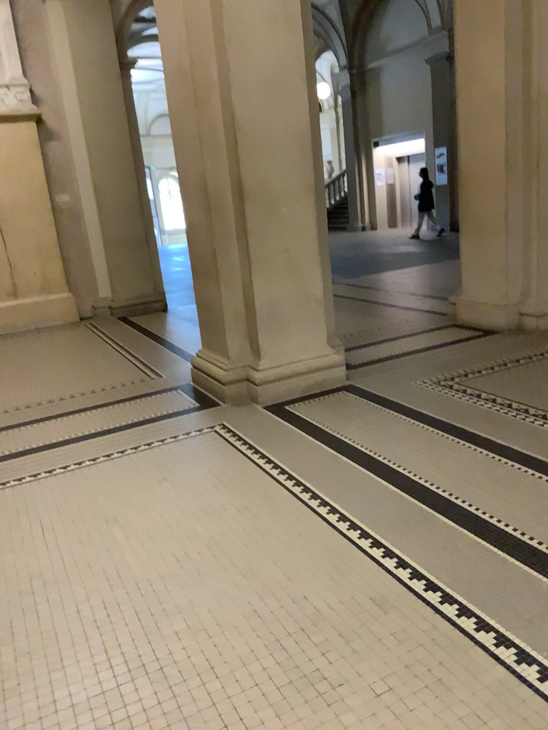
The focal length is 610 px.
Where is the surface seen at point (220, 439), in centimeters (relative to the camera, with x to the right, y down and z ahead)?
(-33, 45, 359)

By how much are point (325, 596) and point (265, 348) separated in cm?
231

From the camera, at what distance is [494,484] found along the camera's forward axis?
2.72m

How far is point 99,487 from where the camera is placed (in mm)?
3119

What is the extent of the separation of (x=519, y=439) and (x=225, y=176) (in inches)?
92.7

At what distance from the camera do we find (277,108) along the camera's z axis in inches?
153

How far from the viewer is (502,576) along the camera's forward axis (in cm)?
210

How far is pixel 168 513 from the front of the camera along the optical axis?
2.78 meters

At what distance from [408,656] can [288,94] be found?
334 centimetres

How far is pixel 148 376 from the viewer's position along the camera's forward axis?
4973mm

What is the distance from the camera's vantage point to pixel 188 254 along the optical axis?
443cm

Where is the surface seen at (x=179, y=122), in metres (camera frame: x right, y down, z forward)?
(-0.61, -1.55, 3.93)

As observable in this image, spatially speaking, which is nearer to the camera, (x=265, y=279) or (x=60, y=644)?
(x=60, y=644)

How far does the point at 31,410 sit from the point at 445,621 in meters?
3.50

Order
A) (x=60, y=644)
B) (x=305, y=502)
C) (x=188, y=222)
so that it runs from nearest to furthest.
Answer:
1. (x=60, y=644)
2. (x=305, y=502)
3. (x=188, y=222)

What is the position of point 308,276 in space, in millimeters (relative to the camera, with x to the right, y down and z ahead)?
(232, -605, 4277)

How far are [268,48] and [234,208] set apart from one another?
0.99m

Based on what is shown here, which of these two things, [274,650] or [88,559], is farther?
[88,559]

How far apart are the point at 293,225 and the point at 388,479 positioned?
198cm

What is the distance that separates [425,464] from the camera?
2.98 meters

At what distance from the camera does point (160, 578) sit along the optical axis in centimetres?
230

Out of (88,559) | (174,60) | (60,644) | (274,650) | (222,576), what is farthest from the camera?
(174,60)
